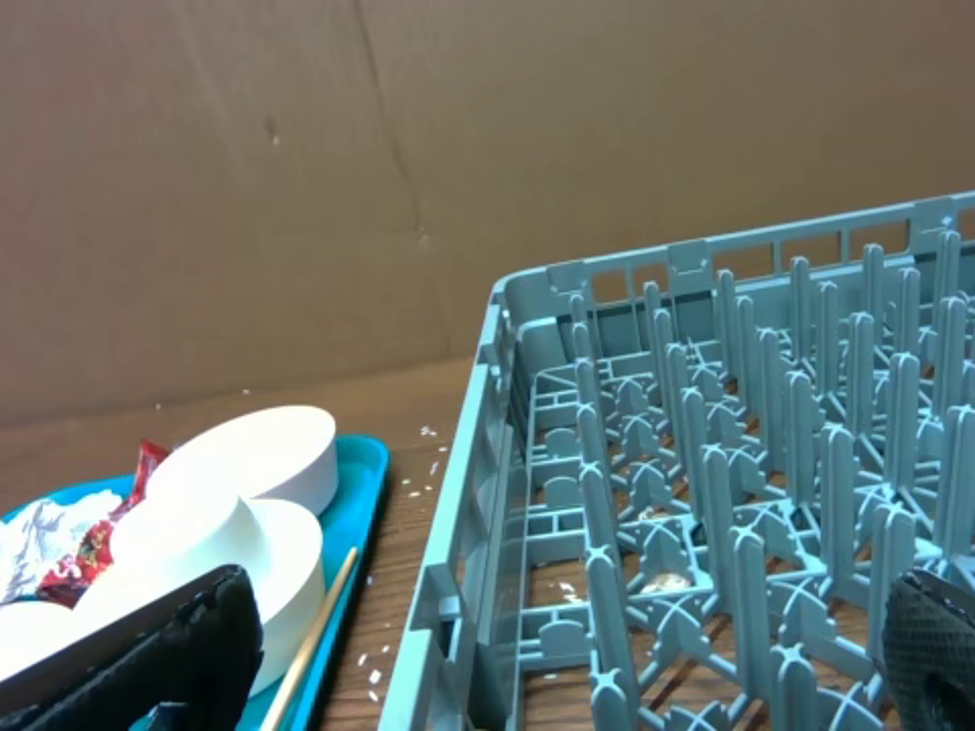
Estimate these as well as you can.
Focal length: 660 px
Input: Tell the distance of the fingers tips to the teal tray @ (352, 514).
a) 103 mm
b) 364 mm
c) 54 mm
d) 193 mm
Output: b)
